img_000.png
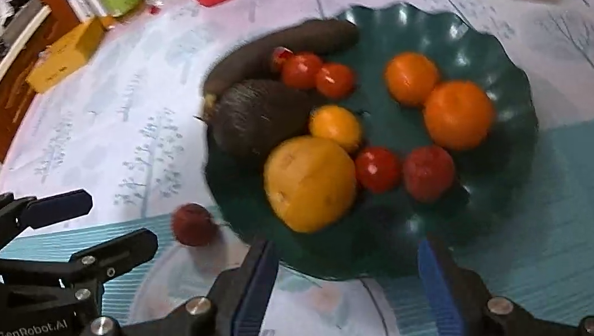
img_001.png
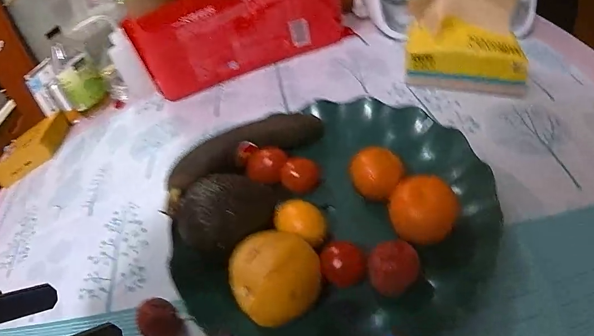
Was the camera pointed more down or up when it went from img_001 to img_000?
down

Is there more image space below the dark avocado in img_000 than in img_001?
yes

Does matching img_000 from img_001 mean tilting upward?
no

